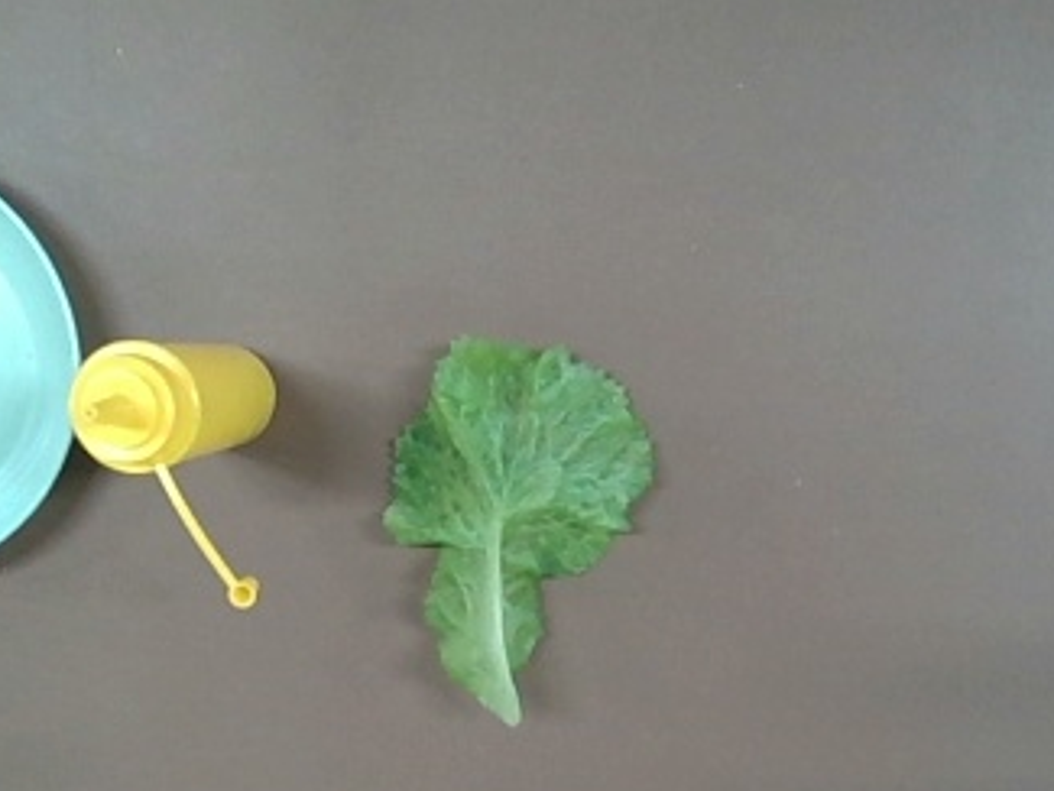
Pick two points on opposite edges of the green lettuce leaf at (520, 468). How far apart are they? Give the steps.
Actual size: about 14.1 cm
Endpoints: (431, 625), (582, 361)
Apparent size = sqrt((582 - 431)^2 + (625 - 361)^2) = 304 px
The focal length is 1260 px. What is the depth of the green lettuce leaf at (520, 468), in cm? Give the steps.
Depth = focal length * actual size / apparent size = 1260 * 14.1 / 304 = 58.4 cm
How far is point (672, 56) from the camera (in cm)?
55.4
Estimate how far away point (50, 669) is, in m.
0.615
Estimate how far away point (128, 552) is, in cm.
60.3
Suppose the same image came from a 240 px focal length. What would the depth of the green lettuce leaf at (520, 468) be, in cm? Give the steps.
Depth = focal length * actual size / apparent size = 240 * 14.1 / 304 = 11.1 cm
